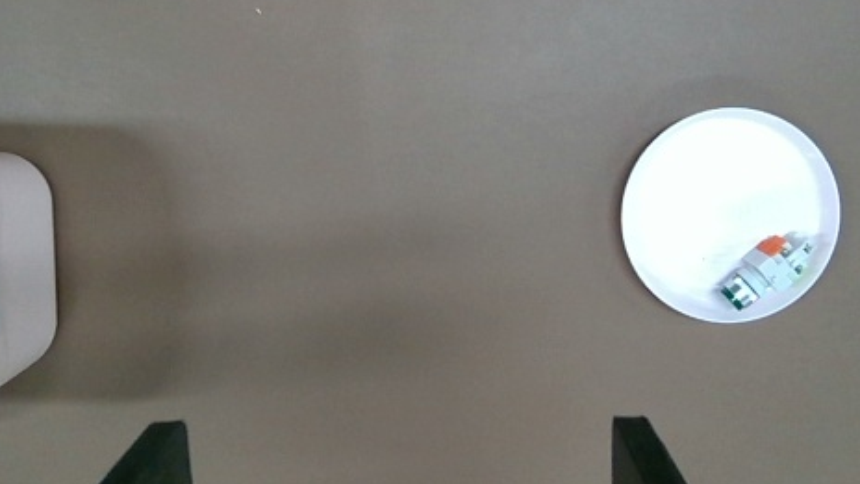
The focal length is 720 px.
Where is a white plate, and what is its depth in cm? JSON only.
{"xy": [731, 177], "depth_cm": 62.1}
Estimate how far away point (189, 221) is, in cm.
64.4
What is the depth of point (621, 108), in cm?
62.4
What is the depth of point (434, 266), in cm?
63.9
